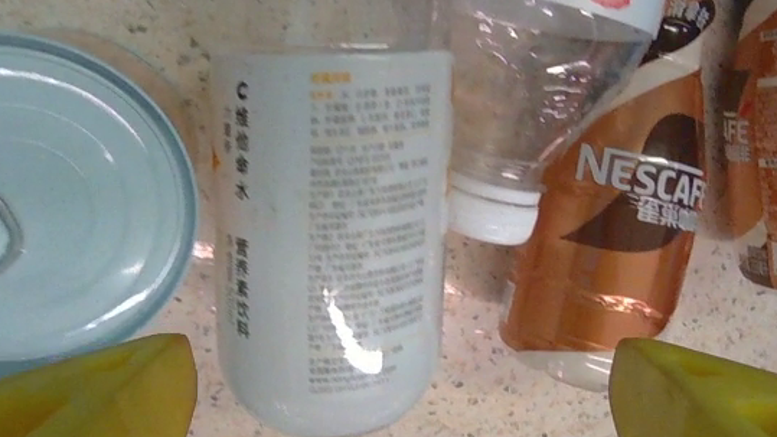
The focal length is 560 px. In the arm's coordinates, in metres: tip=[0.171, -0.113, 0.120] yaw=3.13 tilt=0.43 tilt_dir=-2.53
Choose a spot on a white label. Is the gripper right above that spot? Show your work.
White label: at (329, 234)
Where the gripper would land: (337, 266)
Gap right in the picture ≈ -0.001 m
Gap up in the picture ≈ 0.008 m
Picture right, in the arm's axes = (cos(yaw), sin(yaw)) = (cos(3.13), sin(3.13)) = (-1.000, 0.012)
Picture up, in the arm's axes = (-sin(yaw), cos(yaw)) = (-0.012, -1.000)
Move = gap right × picture right + gap up × picture up = -0.001 × (-1.000, 0.012) + 0.008 × (-0.012, -1.000) = (0.001, -0.008) m
Goal = tip + move = (0.171, -0.113) + (0.001, -0.008) = (0.172, -0.121) m
Length of the move = √(0.001² + (-0.008)²) = 0.008 m
Lined up (within 0.02 m)? 0.008 < 0.02, so yes
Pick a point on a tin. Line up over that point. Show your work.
Tin: at (48, 199)
Where the gripper would land: (337, 266)
Gap right in the picture ≈ -0.059 m
Gap up in the picture ≈ 0.021 m
Picture right, in the arm's axes = (cos(yaw), sin(yaw)) = (cos(3.13), sin(3.13)) = (-1.000, 0.012)
Picture up, in the arm's axes = (-sin(yaw), cos(yaw)) = (-0.012, -1.000)
Move = gap right × picture right + gap up × picture up = -0.059 × (-1.000, 0.012) + 0.021 × (-0.012, -1.000) = (0.059, -0.022) m
Goal = tip + move = (0.171, -0.113) + (0.059, -0.022) = (0.230, -0.135) m
Length of the move = √(0.059² + (-0.022)²) = 0.063 m
Lined up before moving (within 0.02 m)? 0.063 ≥ 0.02, so no
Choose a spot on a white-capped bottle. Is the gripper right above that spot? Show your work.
White-capped bottle: at (552, 5)
Where the gripper would land: (337, 266)
Gap right in the picture ≈ 0.061 m
Gap up in the picture ≈ 0.061 m
Picture right, in the arm's axes = (cos(yaw), sin(yaw)) = (cos(3.13), sin(3.13)) = (-1.000, 0.012)
Picture up, in the arm's axes = (-sin(yaw), cos(yaw)) = (-0.012, -1.000)
Move = gap right × picture right + gap up × picture up = 0.061 × (-1.000, 0.012) + 0.061 × (-0.012, -1.000) = (-0.062, -0.060) m
Goal = tip + move = (0.171, -0.113) + (-0.062, -0.060) = (0.109, -0.173) m
Length of the move = √((-0.062)² + (-0.060)²) = 0.086 m
Lined up (within 0.02 m)? 0.086 ≥ 0.02, so no
